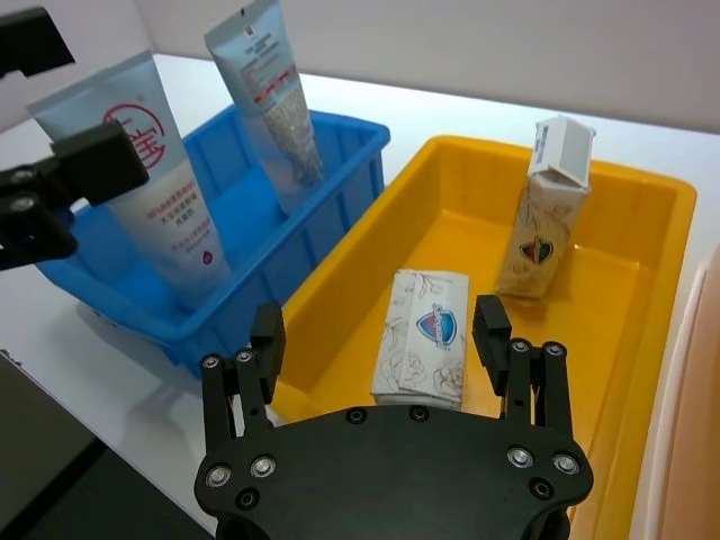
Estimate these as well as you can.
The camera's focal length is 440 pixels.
Is the spot at (333,277) or is the spot at (331,66) the farther one from the camera?

spot at (331,66)

Is the spot at (647,521) or is the spot at (122,321) the farther one from the camera?

spot at (122,321)

Quick check: how far is the spot at (520,233) from the spot at (122,321), in metres? Number only.

0.244

Please compute the straight-line distance between the spot at (144,190) and the spot at (180,152). Report lengths in metres. Number only.

0.035

